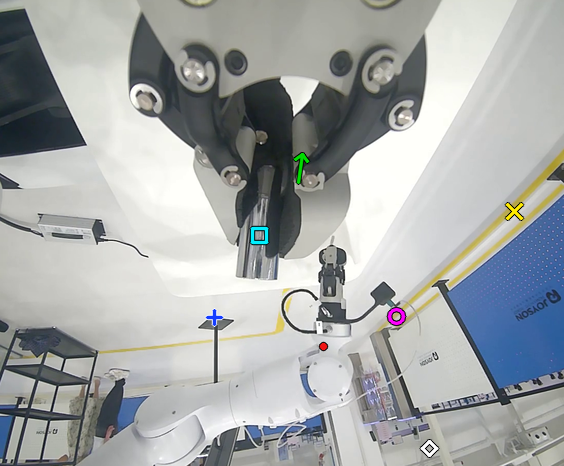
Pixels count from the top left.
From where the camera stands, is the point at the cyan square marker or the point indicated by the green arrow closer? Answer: the point indicated by the green arrow
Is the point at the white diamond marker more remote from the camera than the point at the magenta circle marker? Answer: yes
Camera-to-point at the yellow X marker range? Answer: 1.80 meters
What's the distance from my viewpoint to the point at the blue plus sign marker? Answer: 2.48 meters
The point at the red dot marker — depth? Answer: 0.45 meters
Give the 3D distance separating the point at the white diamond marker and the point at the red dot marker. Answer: 6.27 meters
